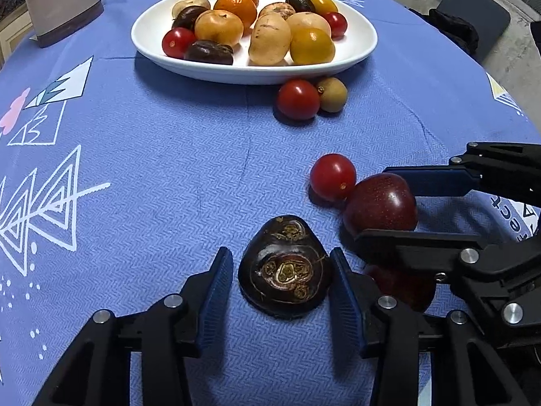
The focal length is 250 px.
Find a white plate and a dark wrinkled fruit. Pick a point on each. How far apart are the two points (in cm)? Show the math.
White plate: at (358, 43), depth ≈ 22.4 cm
Dark wrinkled fruit: at (285, 270), depth ≈ 10.5 cm
Difference in the image plane ≈ 20.5 cm
Depth difference = 22.4 − 10.5 = 11.9 cm
Distance = √(difference in the image plane² + depth difference²) = √(20.5² + 11.9²) = 23.7 cm
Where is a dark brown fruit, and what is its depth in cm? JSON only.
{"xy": [381, 201], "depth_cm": 11.4}
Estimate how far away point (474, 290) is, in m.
0.060
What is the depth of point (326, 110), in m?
0.179
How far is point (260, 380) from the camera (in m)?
0.094
